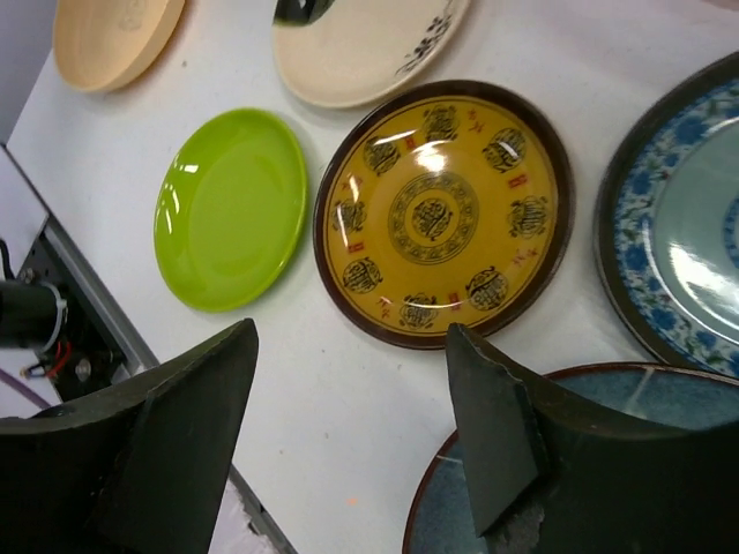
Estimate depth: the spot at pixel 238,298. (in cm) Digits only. 31.7
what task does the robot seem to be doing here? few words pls picking up or sorting plates
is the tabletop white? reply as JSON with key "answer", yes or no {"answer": "yes"}
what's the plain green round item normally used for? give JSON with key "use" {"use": "serving food"}
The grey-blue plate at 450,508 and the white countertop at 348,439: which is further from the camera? white countertop
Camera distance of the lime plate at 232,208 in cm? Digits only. 34.1
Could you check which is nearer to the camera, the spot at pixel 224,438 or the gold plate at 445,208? spot at pixel 224,438
